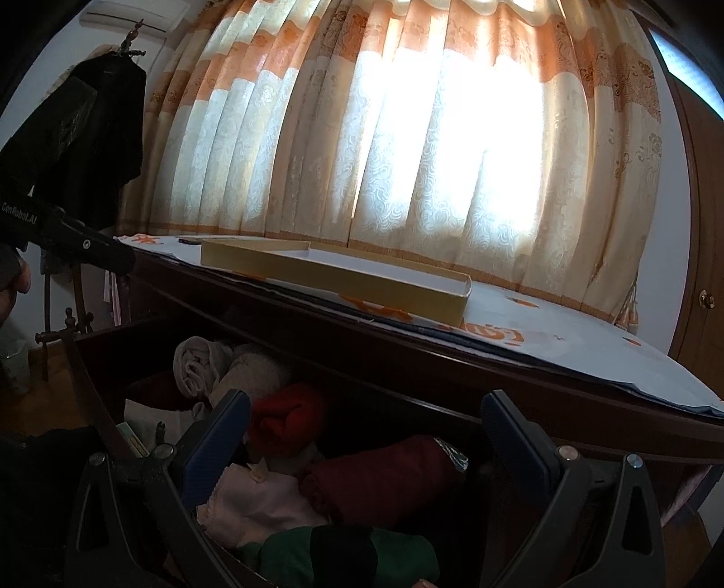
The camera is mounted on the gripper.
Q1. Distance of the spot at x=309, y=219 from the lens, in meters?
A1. 0.796

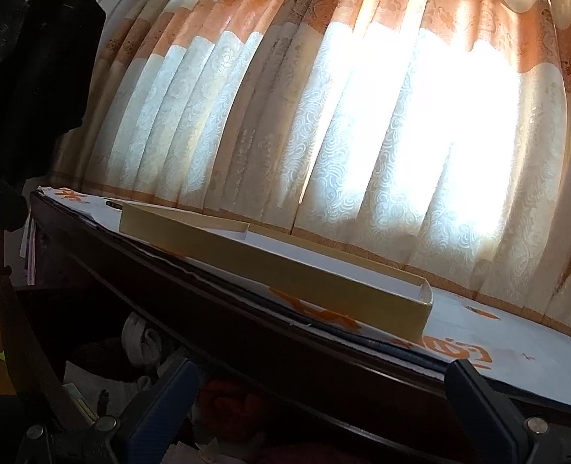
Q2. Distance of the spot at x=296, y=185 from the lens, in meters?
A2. 0.759

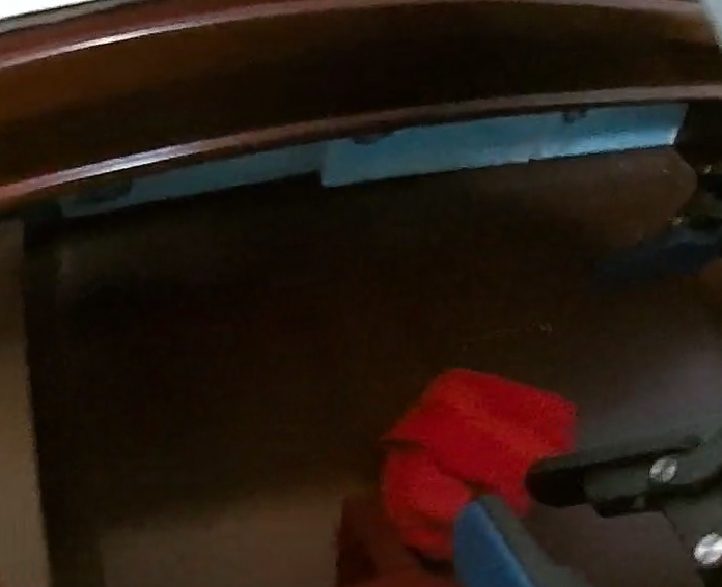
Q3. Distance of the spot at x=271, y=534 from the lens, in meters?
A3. 0.211

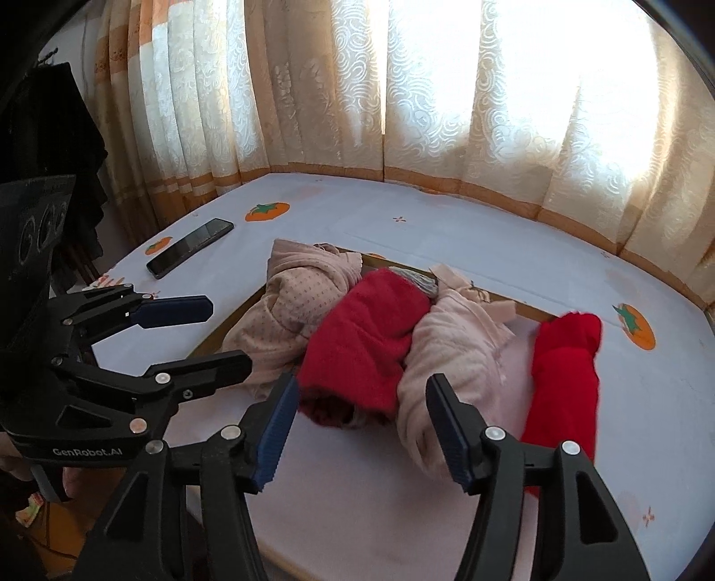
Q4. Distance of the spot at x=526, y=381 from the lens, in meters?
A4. 0.186

